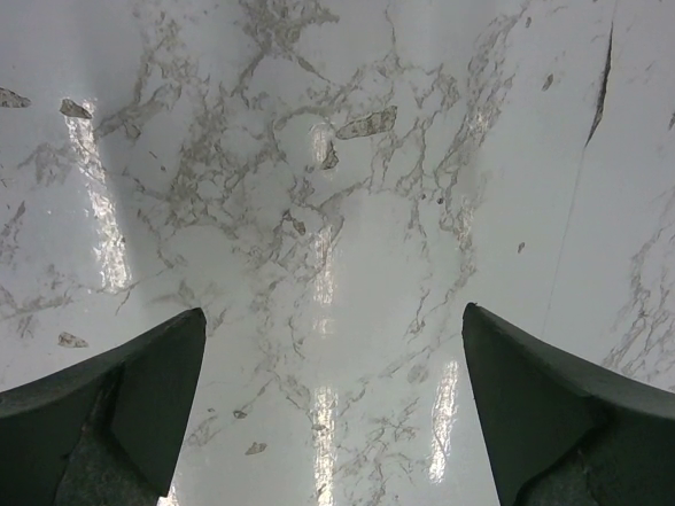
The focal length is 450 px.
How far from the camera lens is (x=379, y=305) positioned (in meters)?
0.218

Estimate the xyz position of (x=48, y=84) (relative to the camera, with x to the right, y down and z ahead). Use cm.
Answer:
(-9.4, -5.5, 14.6)

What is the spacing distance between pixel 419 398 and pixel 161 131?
0.188 metres

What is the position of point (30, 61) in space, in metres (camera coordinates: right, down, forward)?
(-0.098, -0.061, 0.143)

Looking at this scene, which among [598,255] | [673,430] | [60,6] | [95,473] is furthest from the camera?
[598,255]

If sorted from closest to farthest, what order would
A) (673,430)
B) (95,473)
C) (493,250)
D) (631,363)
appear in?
(673,430) < (95,473) < (493,250) < (631,363)

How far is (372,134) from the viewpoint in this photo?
0.185m

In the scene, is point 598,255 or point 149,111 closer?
point 149,111

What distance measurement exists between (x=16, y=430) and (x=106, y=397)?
2.4 cm

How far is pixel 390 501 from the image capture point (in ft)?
0.904

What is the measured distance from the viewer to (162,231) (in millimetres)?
174

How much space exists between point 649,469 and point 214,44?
16.4cm

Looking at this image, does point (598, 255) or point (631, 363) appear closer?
point (598, 255)

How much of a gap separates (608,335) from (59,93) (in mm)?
310

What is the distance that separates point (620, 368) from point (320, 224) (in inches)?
9.35

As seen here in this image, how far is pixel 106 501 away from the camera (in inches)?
3.33

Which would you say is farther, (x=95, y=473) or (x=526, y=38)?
(x=526, y=38)

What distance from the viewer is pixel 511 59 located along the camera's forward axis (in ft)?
0.627

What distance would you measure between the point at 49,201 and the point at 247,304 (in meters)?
0.084

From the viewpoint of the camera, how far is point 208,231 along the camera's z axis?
18.0cm

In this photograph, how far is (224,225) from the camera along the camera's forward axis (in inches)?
7.12

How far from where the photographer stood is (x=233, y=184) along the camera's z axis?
17.6 cm

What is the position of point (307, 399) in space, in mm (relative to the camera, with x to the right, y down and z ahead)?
(-15, 74, 226)
